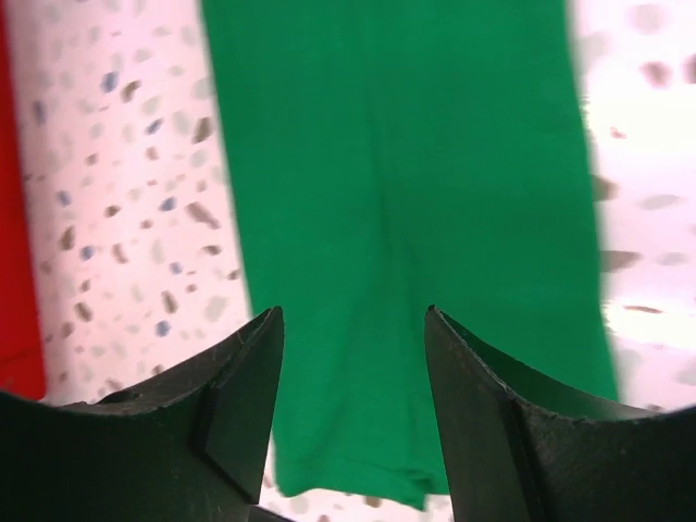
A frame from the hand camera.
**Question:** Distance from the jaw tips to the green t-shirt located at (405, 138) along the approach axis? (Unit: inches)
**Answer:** 4.7 in.

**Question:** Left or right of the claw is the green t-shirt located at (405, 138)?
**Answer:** Right.

